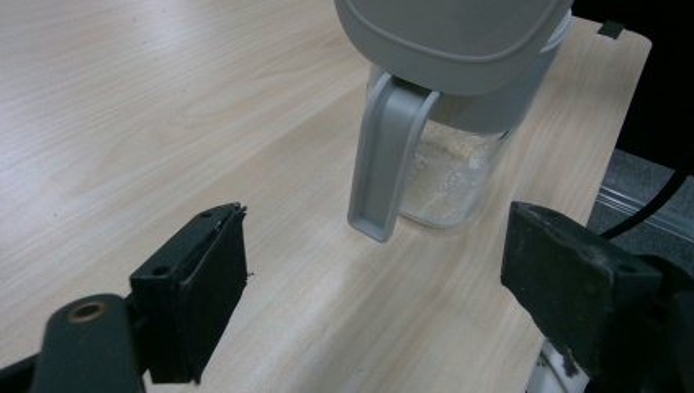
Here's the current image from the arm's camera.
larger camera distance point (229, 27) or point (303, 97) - point (229, 27)
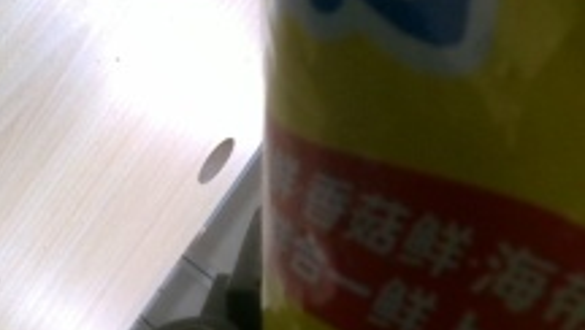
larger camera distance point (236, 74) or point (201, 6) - point (236, 74)
